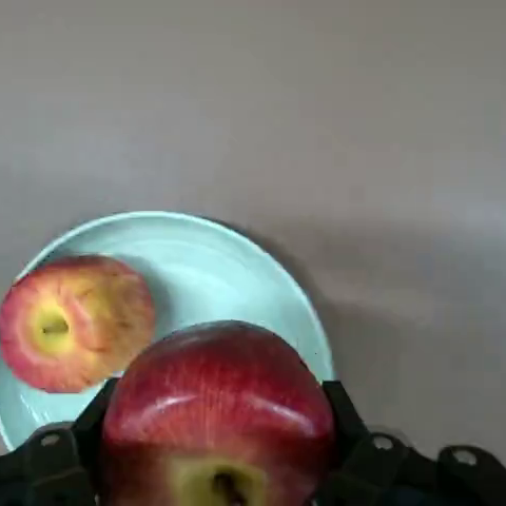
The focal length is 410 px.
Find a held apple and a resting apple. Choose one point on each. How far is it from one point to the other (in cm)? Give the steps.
Held apple: at (217, 405), depth ≈ 11.0 cm
Resting apple: at (74, 322), depth ≈ 19.6 cm
Offset across the image ≈ 7.6 cm
Depth offset = 19.6 − 11.0 = 8.6 cm
Distance = √(offset across the image² + depth offset²) = √(7.6² + 8.6²) = 11.5 cm
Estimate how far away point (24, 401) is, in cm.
24.9
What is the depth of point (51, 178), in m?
0.250
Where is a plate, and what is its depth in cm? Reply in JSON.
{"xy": [217, 274], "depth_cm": 23.9}
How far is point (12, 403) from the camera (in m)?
0.245
